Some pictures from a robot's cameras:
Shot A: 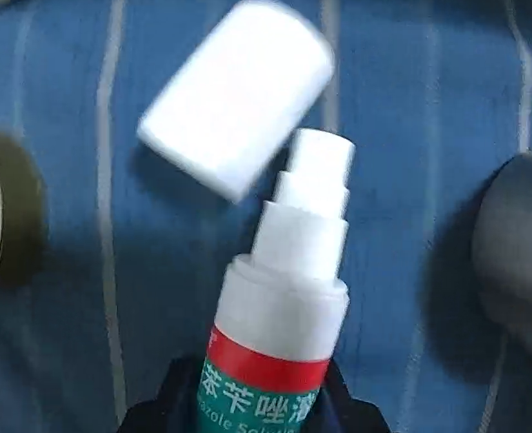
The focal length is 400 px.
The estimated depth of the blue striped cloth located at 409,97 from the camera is 0.102 m.
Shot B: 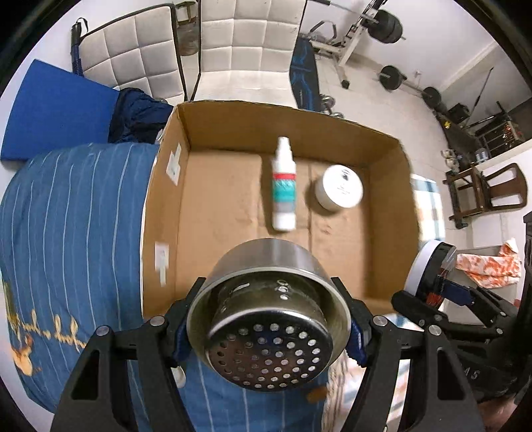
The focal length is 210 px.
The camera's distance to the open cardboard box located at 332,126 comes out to 0.247 m.
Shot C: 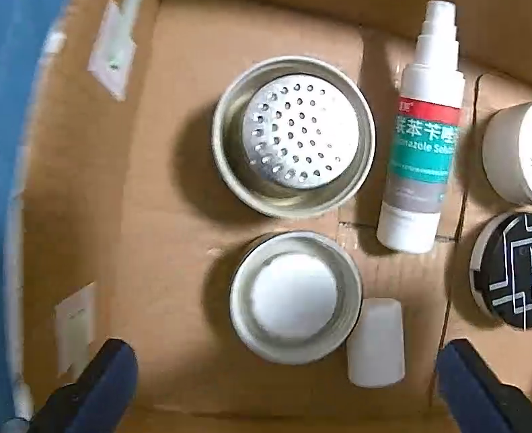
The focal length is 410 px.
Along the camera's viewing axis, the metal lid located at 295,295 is 0.202 m out.
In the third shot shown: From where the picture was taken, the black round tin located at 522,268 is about 0.216 m away.
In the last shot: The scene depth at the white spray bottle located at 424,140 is 0.196 m.
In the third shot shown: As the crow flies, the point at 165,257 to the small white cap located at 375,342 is 0.120 m.
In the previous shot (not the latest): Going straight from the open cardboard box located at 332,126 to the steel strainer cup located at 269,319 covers 0.262 m.
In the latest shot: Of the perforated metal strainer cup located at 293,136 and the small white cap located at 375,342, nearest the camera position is the perforated metal strainer cup.
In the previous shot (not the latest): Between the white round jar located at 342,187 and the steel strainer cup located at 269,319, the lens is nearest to the steel strainer cup.
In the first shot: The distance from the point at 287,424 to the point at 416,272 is 0.055 m.
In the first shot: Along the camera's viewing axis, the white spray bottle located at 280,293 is 0.085 m out.
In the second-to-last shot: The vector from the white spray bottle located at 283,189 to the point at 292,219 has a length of 0.045 m.
